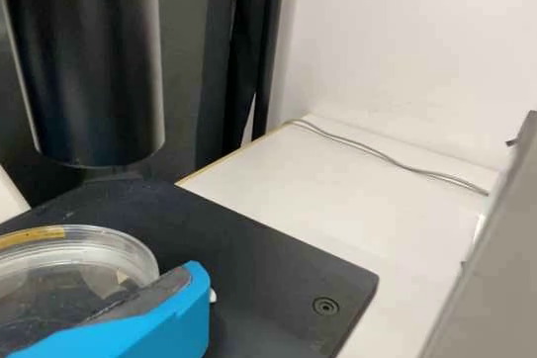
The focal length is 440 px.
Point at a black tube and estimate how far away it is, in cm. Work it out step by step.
Position in the image: (86, 45)
Endpoints: (20, 80), (161, 73)
Apparent span = sqrt((161 - 20)^2 + (80 - 73)^2) = 141 px
True span: about 4.2 cm
Distance = focal length * true span / apparent span = 440 * 4.2 / 141 = 13.1 cm
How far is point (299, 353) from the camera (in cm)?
18.7
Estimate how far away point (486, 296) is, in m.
0.087
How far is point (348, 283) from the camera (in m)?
0.227
